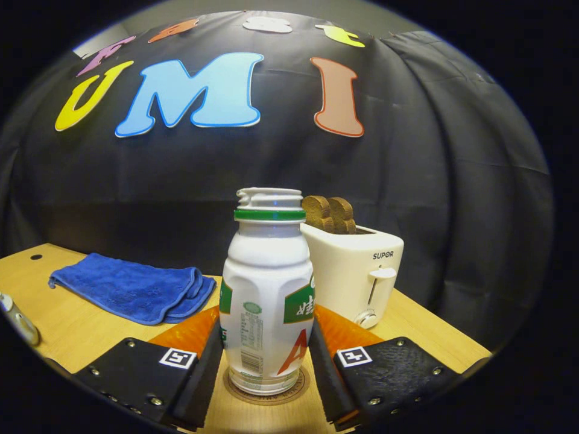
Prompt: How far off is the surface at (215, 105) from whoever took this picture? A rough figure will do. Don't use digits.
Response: Thirty-two centimetres.

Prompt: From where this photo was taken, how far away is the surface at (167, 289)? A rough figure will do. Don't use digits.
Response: Twenty-six centimetres.

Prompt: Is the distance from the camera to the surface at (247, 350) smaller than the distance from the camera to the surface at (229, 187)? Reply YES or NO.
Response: YES.

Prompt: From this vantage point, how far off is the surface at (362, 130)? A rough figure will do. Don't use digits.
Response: Forty-three centimetres.

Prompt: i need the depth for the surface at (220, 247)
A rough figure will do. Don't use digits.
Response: Thirty-eight centimetres.

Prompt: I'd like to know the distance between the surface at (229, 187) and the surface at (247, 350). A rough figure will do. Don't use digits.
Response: Thirty-three centimetres.

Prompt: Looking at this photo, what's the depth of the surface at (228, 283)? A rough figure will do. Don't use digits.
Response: Nine centimetres.

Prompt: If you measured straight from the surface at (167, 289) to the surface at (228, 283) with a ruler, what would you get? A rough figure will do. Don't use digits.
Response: Twenty-seven centimetres.

